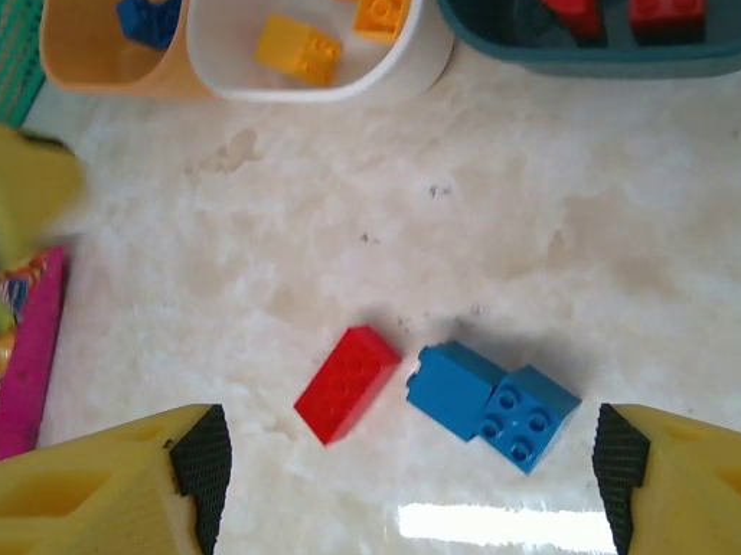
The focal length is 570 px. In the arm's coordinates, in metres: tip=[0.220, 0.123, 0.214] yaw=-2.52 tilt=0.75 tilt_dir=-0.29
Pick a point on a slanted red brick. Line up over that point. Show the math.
Slanted red brick: at (346, 382)
Where the gripper would land: (623, 334)
Error right in the image ~ -0.145 m
Error up in the image ~ -0.030 m
Image right, in the arm's axes = (cos(yaw), sin(yaw)) = (cos(-2.52), sin(-2.52)) = (-0.813, -0.582)
Image up, in the arm's axes = (-sin(yaw), cos(yaw)) = (0.582, -0.813)
Move = error right * image right + error up * image up = -0.145 * (-0.813, -0.582) + (-0.030) * (0.582, -0.813) = (0.100, 0.109) m
New position = tip + move = (0.220, 0.123) + (0.100, 0.109) = (0.320, 0.232) m
Distance to move = sqrt(0.100**2 + 0.109**2) = 0.148 m
Lined up before the move (within 0.02 m)? 0.148 >= 0.02, so no
